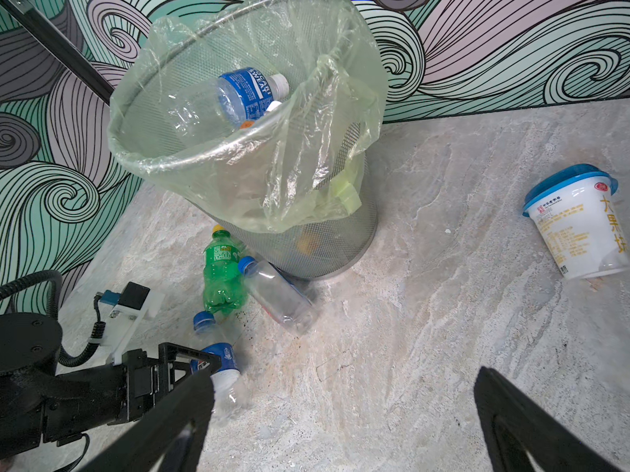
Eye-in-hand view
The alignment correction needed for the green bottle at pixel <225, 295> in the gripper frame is 18.0 cm left and 18.6 cm down.
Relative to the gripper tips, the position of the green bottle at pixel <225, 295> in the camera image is higher.
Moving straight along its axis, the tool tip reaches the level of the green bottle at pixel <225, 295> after 27.3 cm.
